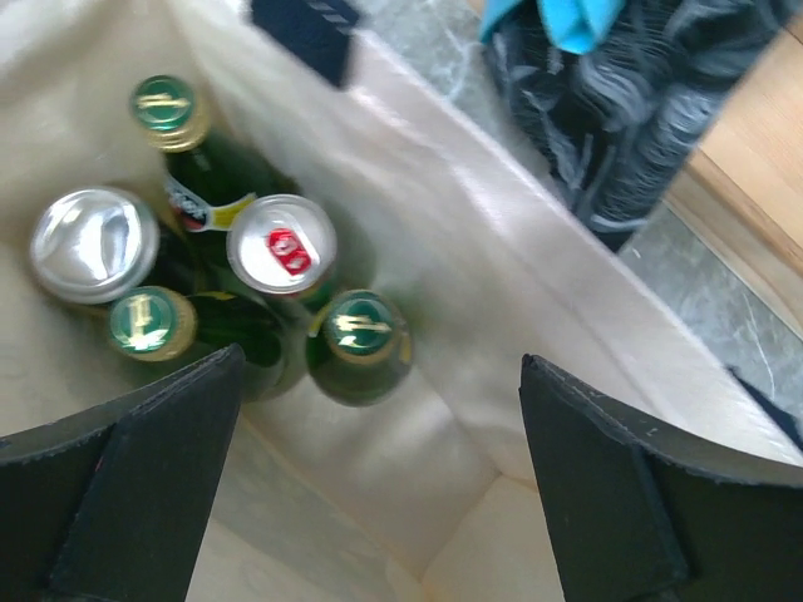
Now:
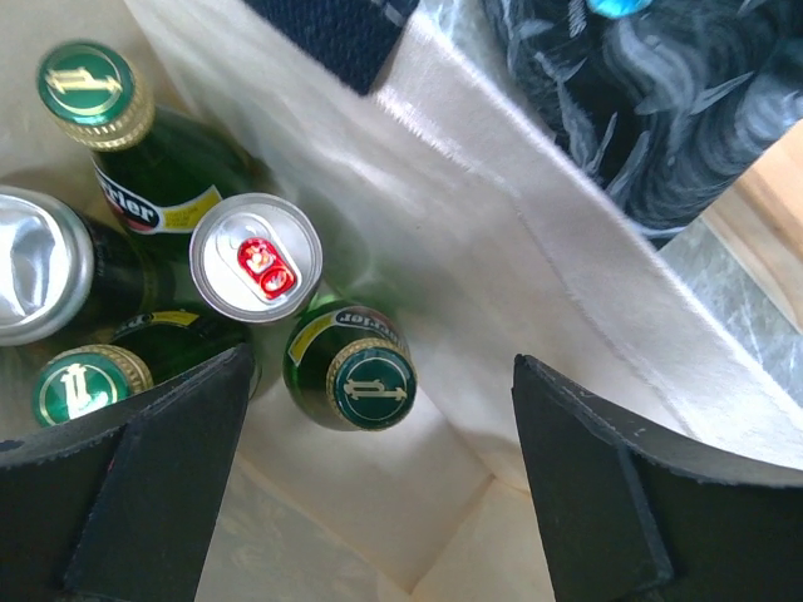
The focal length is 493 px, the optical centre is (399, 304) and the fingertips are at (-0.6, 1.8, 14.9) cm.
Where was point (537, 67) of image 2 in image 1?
[527, 102]
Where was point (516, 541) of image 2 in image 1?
[521, 533]
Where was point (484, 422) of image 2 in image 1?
[489, 416]
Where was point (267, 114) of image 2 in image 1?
[291, 130]
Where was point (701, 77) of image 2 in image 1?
[648, 95]
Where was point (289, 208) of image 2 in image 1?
[310, 207]
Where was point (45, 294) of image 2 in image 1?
[121, 265]
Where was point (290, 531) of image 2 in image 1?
[307, 508]
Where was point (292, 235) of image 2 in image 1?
[312, 227]
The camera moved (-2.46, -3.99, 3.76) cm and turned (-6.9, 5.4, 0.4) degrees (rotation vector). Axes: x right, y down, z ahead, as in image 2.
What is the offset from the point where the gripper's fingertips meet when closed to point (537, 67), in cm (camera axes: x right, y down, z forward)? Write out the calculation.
Same point in image 1: (527, 102)
Lens distortion: small
With the camera's turn undone = (527, 102) rotated by (6.9, -5.4, -0.4) degrees = (483, 33)
Disparity in x = 483 − 537 = -54 px
Pixels from centre = 483 − 399 = 84 px
Depth = (focal length × move right − pixels from centre × move ahead) / disparity = (493 × (-2.46) − 84 × 3.76) / (-54) = (-1212.78 − 315.84) / (-54) = -1528.62 / (-54) = 28.3 cm
Right of the camera ≈ 8.0 cm
Down from the camera ≈ -13.8 cm
Offset = (right, down, depth) − fingertips = (8.0, -13.8, 28.3) − (-0.6, 1.8, 14.9) = (8.6, -15.6, 13.4) cm
Would closing now pinch that exact spot? no
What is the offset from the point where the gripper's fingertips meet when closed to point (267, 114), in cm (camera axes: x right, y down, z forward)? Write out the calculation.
Same point in image 1: (291, 130)
Lens distortion: small
With the camera's turn undone = (291, 130) rotated by (6.9, -5.4, -0.4) degrees = (232, 55)
Disparity in y = 55 − 114 = -59 px
Pixels from centre = 55 − 304 = -249 px
Depth = (focal length × move down − pixels from centre × move ahead) / disparity = (493 × (-3.99) − (-249) × 3.76) / (-59) = (-1967.07 − (-936.24)) / (-59) = -1030.83 / (-59) = 17.5 cm
Right of the camera = (x − centre x) × depth / focal length = (267 − 399) × 17.5 / 493 = -4.7 cm
Down from the camera = (y − centre y) × depth / focal length = (114 − 304) × 17.5 / 493 = -6.7 cm
Offset = (right, down, depth) − fingertips = (-4.7, -6.7, 17.5) − (-0.6, 1.8, 14.9) = (-4.1, -8.5, 2.6) cm
Would closing now pinch that exact spot? no
